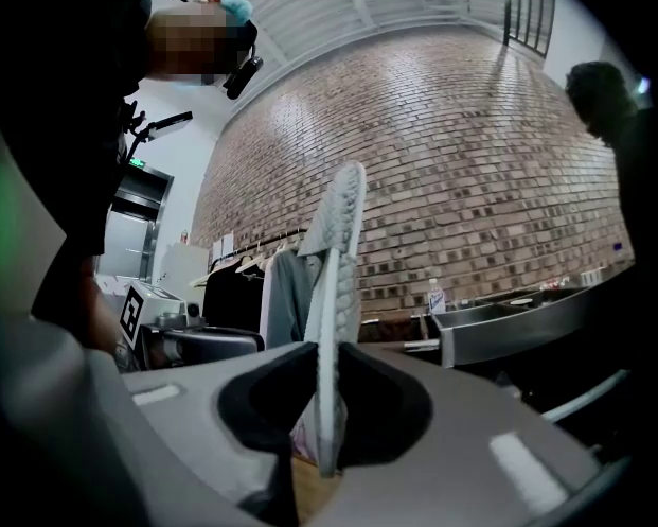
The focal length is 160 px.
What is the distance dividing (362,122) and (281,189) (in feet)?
2.753

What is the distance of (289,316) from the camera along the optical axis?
0.507 m

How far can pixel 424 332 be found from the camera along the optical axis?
36.7 cm

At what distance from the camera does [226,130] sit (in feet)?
8.183

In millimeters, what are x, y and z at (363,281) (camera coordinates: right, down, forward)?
(182, 94, 817)

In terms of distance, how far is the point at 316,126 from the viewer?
1195 millimetres

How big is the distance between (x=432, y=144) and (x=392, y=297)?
0.940 m

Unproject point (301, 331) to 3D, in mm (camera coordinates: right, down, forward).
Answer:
(-110, 271, 604)

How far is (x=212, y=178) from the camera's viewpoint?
2102 millimetres

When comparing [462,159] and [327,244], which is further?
[462,159]

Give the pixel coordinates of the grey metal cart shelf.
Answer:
[518,312]

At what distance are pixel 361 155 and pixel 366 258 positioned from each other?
0.702 metres

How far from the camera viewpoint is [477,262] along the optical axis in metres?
0.582

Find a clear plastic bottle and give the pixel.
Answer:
[436, 299]

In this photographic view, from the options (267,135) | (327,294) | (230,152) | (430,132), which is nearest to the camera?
(327,294)

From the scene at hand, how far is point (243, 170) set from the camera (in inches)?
63.84

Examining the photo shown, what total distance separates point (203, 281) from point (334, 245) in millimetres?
1128

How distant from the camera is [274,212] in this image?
121.1cm

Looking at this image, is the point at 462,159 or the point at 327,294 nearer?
the point at 327,294
